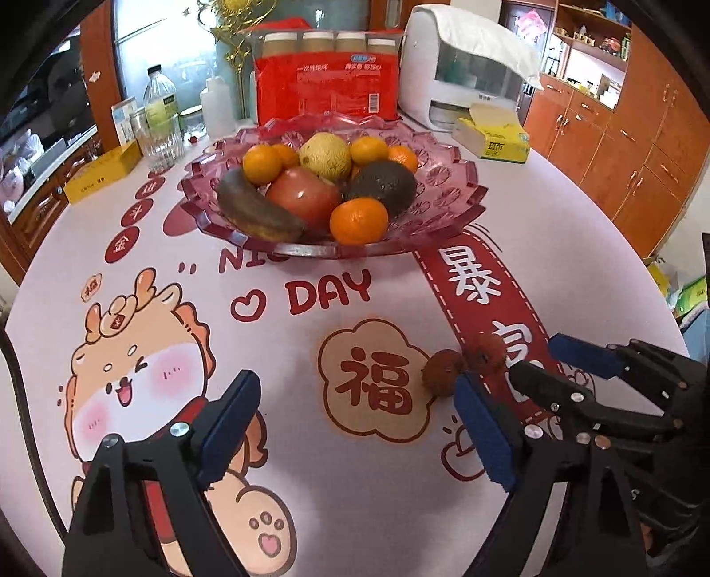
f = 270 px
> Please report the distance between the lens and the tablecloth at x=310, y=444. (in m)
0.149
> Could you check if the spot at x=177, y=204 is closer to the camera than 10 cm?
nope
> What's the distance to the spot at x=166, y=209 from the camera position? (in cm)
27.8
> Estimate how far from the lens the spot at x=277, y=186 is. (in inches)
7.9
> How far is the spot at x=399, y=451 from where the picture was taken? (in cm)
14.9
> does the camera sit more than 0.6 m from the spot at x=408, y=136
nope
